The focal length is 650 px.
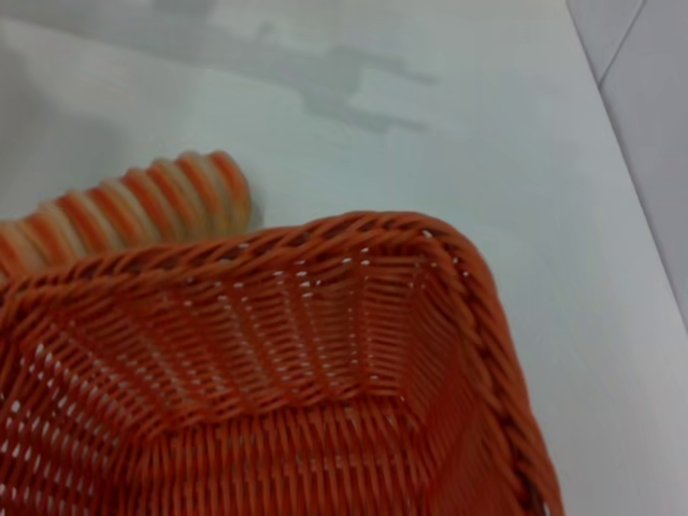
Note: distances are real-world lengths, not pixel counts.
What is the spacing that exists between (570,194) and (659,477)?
21.2 cm

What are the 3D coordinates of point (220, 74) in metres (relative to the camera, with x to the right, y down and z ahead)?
(-0.098, -0.139, 0.491)

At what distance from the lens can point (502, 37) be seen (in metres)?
0.59

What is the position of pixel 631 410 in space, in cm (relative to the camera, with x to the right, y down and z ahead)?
(16.8, 9.0, 39.4)

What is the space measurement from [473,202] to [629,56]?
0.640 ft

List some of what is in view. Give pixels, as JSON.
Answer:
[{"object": "bread", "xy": [119, 210]}]

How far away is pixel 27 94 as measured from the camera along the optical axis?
450mm

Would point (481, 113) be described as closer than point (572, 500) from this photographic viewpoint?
No

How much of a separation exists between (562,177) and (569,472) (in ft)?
0.76

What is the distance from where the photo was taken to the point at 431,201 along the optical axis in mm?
459

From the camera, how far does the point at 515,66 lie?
56.4 centimetres

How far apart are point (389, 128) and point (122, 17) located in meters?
0.23

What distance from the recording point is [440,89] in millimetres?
527

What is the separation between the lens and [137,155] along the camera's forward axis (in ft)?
1.41

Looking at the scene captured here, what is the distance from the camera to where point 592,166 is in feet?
1.69

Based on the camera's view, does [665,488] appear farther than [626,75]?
No

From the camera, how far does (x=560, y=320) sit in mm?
423

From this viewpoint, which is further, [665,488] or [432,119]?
[432,119]
